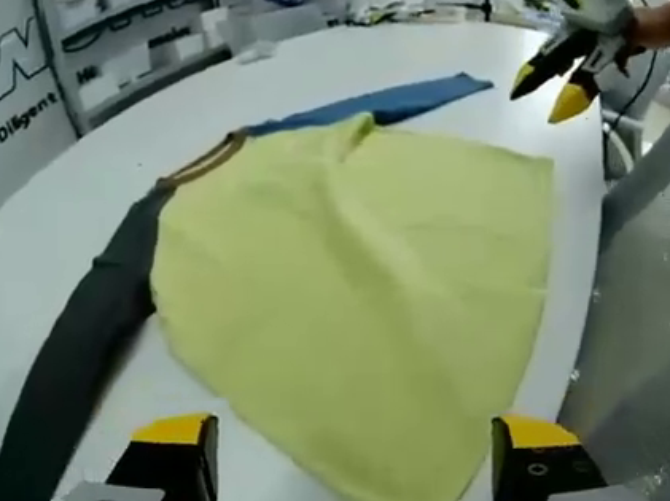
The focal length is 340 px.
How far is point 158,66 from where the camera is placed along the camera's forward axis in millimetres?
1983

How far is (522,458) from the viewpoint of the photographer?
0.067 meters

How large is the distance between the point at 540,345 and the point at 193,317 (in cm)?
23.4

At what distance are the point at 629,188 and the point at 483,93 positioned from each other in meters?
0.325

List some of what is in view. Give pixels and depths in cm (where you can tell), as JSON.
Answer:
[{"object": "garment", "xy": [357, 287], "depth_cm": 22.7}, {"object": "white table", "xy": [54, 223]}]

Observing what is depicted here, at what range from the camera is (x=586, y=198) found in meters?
0.267

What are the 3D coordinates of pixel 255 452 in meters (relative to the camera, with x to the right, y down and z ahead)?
(-0.045, 0.108, 0.156)

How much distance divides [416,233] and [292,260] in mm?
98

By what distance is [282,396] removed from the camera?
0.178 meters

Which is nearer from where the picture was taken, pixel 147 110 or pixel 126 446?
pixel 126 446

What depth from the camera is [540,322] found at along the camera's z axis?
0.185 metres

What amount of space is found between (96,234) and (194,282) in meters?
0.212

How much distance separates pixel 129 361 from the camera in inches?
8.15

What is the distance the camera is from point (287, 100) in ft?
1.785

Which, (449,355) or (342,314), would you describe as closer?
(449,355)

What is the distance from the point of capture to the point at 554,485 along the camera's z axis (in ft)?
0.177

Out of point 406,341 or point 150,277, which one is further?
point 150,277

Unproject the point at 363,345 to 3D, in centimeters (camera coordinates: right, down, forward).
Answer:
(1.7, 5.7, 19.5)
